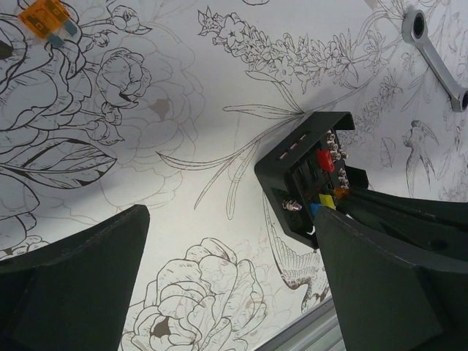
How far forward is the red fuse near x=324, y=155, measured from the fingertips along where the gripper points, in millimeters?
Around 75 millimeters.
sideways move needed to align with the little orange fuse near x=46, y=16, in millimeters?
82 millimeters left.
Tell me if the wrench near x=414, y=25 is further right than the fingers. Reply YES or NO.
YES.
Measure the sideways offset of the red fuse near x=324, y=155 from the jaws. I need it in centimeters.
7.7 centimeters right.
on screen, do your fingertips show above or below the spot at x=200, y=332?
Above.
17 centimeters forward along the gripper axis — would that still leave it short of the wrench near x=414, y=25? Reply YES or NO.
YES.
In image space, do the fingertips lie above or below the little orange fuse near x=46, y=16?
Below.
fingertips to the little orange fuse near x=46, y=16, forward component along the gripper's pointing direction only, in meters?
Around 0.060 meters.
